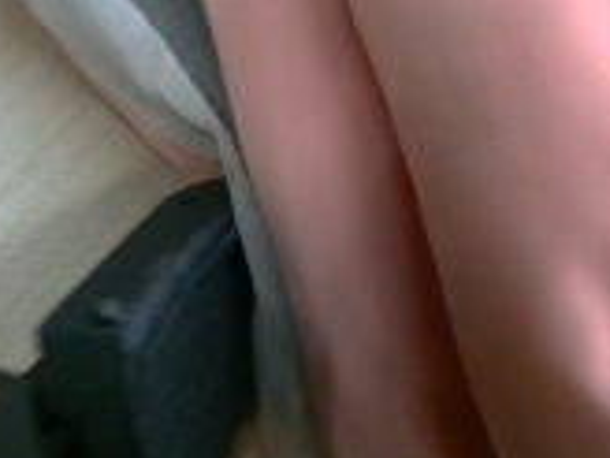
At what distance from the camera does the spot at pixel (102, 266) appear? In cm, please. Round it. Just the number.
8
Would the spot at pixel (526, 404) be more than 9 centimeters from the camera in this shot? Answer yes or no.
No.
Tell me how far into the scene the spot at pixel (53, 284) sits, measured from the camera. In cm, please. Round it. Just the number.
10
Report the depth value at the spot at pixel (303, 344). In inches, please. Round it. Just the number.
3
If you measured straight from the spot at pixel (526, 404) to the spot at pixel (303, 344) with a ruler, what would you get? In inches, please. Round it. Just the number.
1
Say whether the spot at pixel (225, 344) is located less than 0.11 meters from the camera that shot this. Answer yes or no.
Yes.
